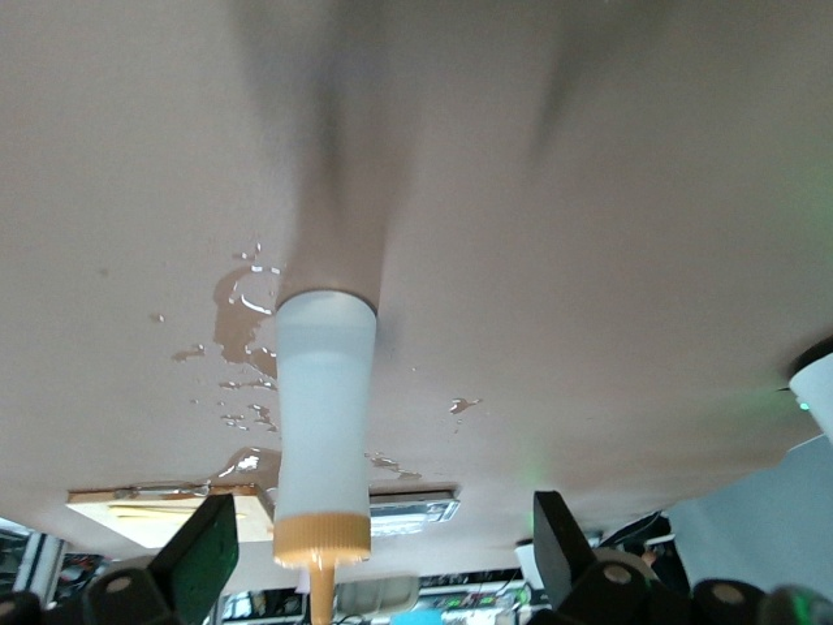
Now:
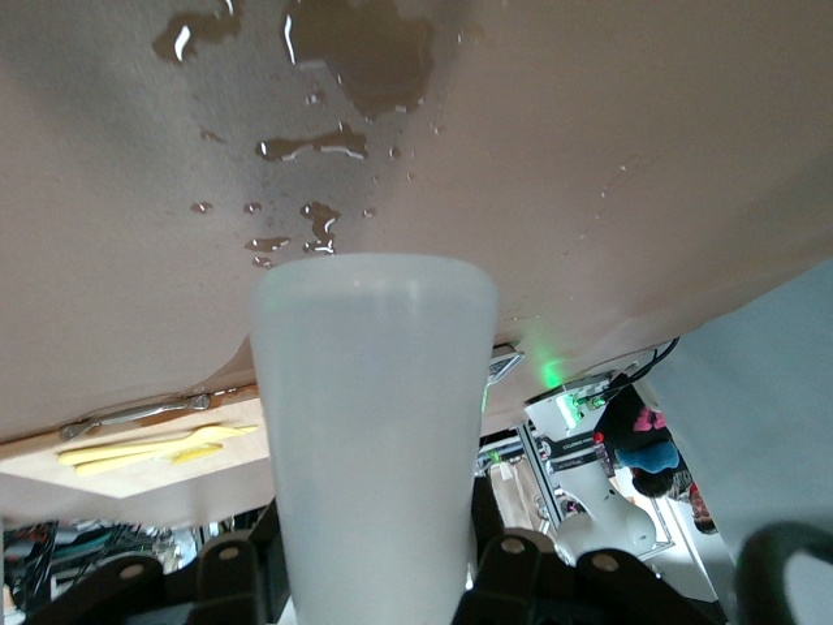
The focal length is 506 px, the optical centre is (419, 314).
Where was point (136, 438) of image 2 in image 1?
[159, 506]
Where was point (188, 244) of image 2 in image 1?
[190, 413]
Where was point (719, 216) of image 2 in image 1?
[580, 431]
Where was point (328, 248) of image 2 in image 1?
[271, 422]
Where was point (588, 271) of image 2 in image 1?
[486, 452]
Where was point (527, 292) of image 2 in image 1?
[439, 458]
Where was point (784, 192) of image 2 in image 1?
[630, 422]
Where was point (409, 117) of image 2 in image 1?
hidden
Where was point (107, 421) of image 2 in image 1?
[143, 491]
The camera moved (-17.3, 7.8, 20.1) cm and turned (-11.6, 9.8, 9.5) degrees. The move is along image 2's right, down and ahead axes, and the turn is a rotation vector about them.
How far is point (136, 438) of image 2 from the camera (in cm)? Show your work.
Match in image 1: (159, 506)
Lens distortion: small
Without the rotation = (159, 506) rotated by (11.6, -9.8, -9.5) degrees = (90, 457)
Parallax in x = 90 - 136 = -46 px
Pixels from centre = 90 - 419 = -329 px
Depth = (focal length * move right - pixels from centre * move ahead) / parallax = (506 * (-17.3) - (-329) * 20.1) / (-46) = (-8753.8 - (-6612.9)) / (-46) = -2140.9 / (-46) = 46.5 cm
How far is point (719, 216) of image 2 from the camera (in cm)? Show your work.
Match in image 1: (580, 431)
Lens distortion: small
Without the rotation = (580, 431) rotated by (11.6, -9.8, -9.5) degrees = (494, 305)
Parallax in x = 494 - 719 = -225 px
Pixels from centre = 494 - 419 = 75 px
Depth = (focal length * move right - pixels from centre * move ahead) / parallax = (506 * (-17.3) - 75 * 20.1) / (-225) = (-8753.8 - 1507.5) / (-225) = -10261.3 / (-225) = 45.6 cm
